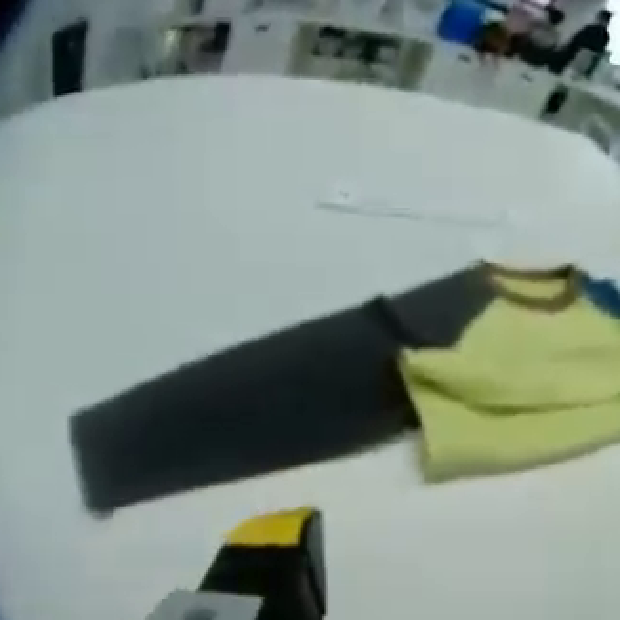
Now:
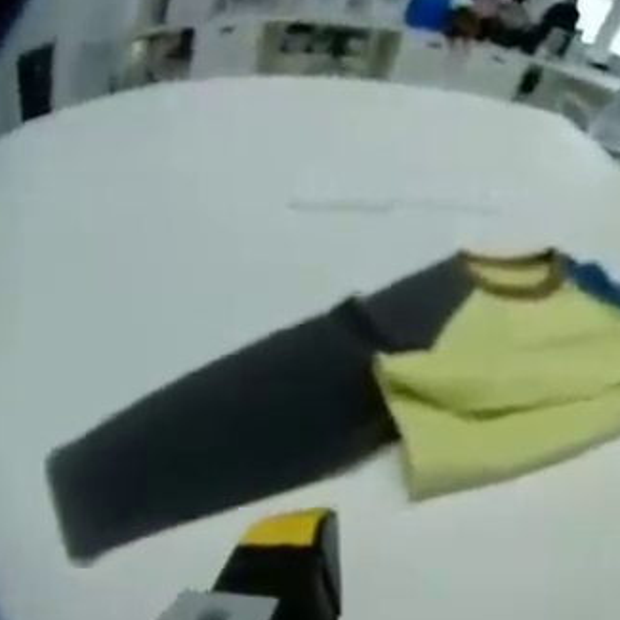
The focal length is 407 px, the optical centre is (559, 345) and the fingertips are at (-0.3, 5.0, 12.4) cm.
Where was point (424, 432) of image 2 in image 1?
[441, 421]
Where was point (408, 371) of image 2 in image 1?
[431, 366]
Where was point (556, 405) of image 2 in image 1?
[565, 408]
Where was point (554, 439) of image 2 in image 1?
[563, 439]
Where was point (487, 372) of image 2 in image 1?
[503, 373]
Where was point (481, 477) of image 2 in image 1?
[494, 468]
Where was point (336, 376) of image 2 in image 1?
[362, 366]
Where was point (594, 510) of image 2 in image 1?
[596, 507]
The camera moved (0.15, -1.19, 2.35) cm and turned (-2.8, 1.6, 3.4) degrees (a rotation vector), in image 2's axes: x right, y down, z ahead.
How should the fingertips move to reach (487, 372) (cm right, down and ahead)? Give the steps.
Same point in image 1: (503, 373)
Lens distortion: too large to triangulate
Estimated depth ~ 33.3 cm
Right of the camera = (x - centre x) * depth / focal length = (487 - 559) * 33.3 / 407 = -5.9 cm
Down from the camera = (y - centre y) * depth / focal length = (372 - 345) * 33.3 / 407 = 2.2 cm
From the fingertips = (right, down, depth) - fingertips = (-5.9, 2.2, 33.3) - (-0.3, 5.0, 12.4) = (-5.6, -2.8, 20.9) cm
Would the fingertips close on that exact spot? no
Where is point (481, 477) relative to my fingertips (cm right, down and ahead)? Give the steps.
Same point in image 1: (494, 468)
Lens distortion: small
Without the rotation = (494, 468) rotated by (2.8, -1.6, -3.4) degrees = (490, 451)
Disparity in y = 451 - 477 = -26 px
Pixels from centre = 451 - 345 = 106 px
Depth = (focal length * move down - pixels from centre * move ahead) / disparity = (407 * (-1.19) - 106 * 2.35) / (-26) = (-484.33 - 249.1) / (-26) = -733.43 / (-26) = 28.2 cm
Right of the camera ~ -5.7 cm
Down from the camera ~ 9.7 cm
From the fingertips = (right, down, depth) - fingertips = (-5.7, 9.7, 28.2) - (-0.3, 5.0, 12.4) = (-5.4, 4.7, 15.8) cm
Would the fingertips close on that exact spot? no
